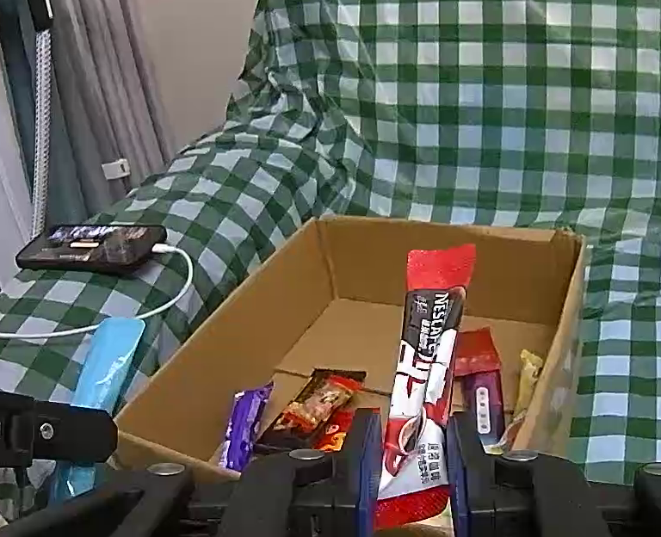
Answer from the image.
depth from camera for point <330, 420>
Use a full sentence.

The z-distance from the camera to point <330, 420> is 0.529 m.

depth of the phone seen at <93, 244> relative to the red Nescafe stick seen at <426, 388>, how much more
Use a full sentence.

From the camera, the phone seen at <93, 244> is more distant than the red Nescafe stick seen at <426, 388> by 0.468 m.

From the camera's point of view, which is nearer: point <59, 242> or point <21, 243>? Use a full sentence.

Of point <59, 242> and point <21, 243>, the camera is closer to point <59, 242>.

